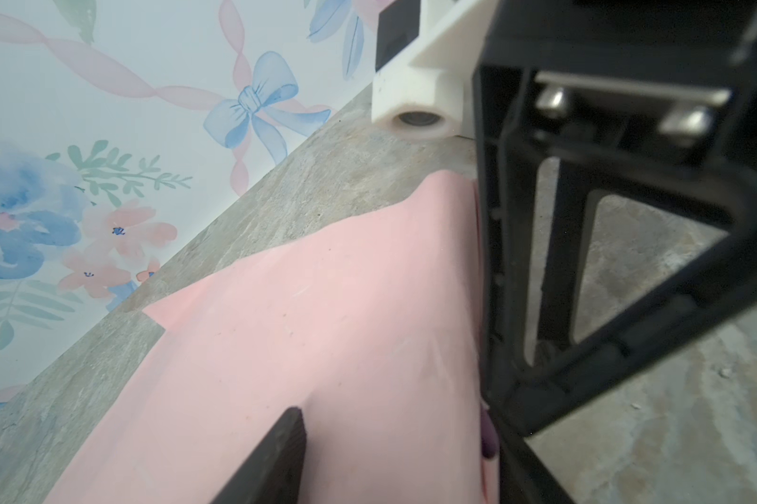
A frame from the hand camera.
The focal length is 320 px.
Query: how far till the fingertips are even with the pink sheet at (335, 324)
Result: 2.3cm in the pointing direction.
Query: What direction, left or right, puts the gripper in line with the pink sheet?
Result: Confirmed: left.
